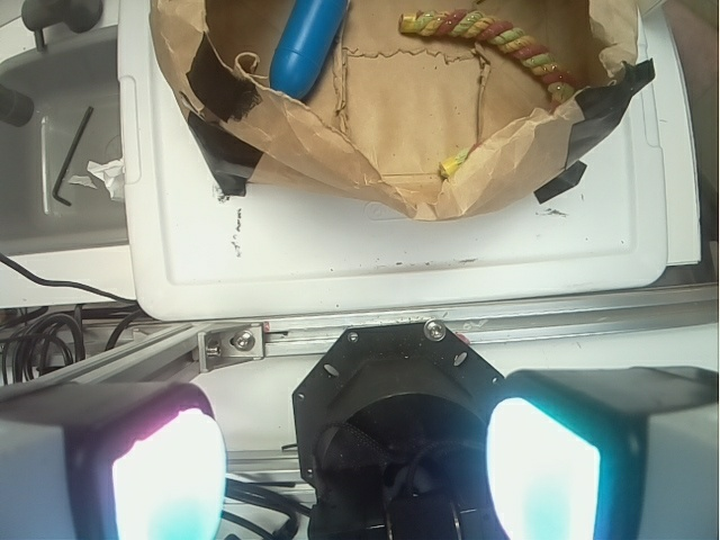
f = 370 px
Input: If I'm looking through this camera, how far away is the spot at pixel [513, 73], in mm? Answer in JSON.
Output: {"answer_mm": 274}
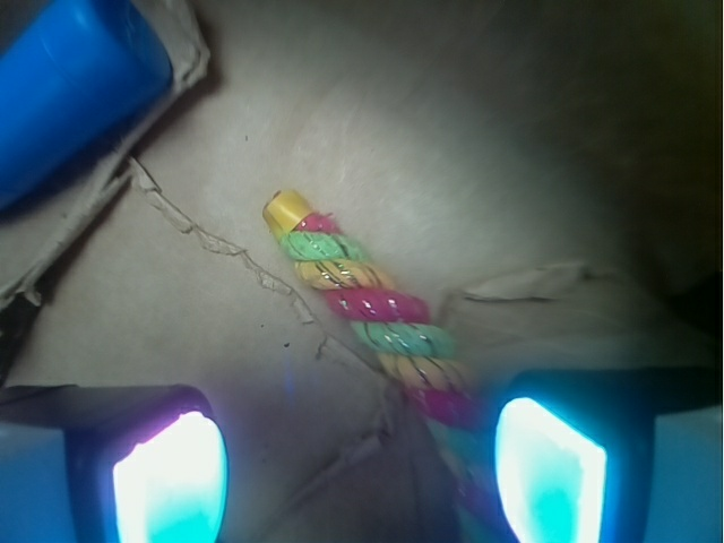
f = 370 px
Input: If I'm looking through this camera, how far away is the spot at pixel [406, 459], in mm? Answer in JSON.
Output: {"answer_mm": 102}
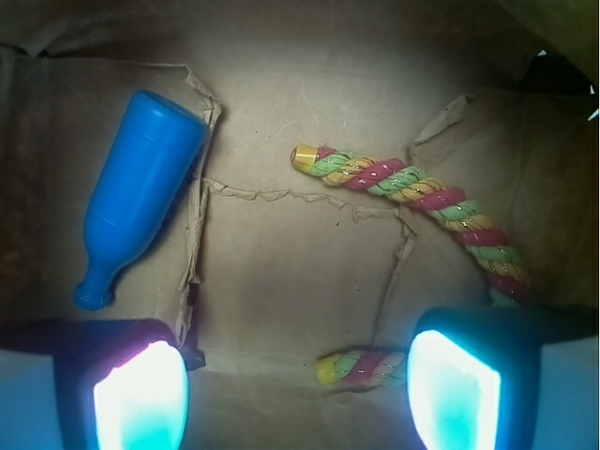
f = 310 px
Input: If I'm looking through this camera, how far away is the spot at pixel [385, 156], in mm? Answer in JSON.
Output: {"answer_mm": 149}
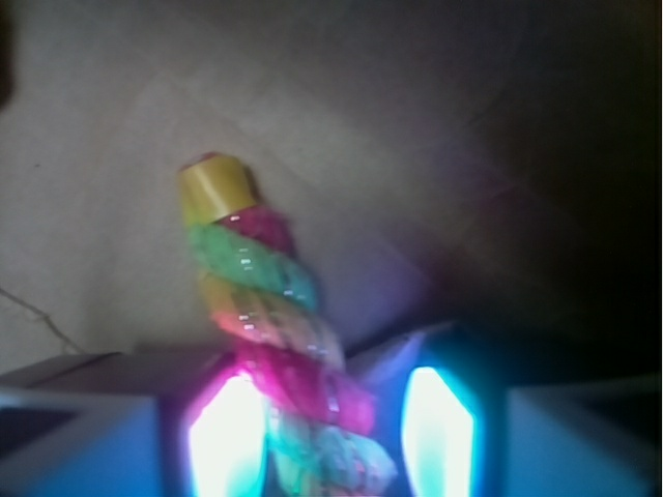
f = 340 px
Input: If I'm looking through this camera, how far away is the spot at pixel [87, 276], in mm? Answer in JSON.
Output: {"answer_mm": 69}
